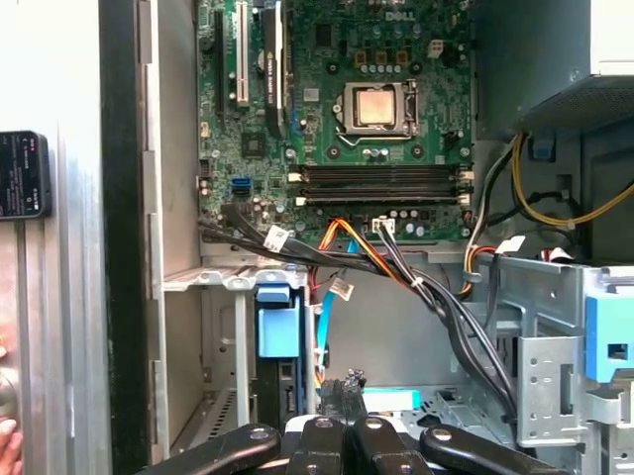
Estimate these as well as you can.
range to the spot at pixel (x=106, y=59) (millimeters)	190
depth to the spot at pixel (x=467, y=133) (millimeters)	352
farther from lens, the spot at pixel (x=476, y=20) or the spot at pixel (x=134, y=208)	spot at pixel (x=476, y=20)
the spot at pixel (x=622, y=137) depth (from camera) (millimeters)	317
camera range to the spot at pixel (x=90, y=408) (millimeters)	372
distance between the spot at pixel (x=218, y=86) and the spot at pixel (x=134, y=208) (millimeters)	187
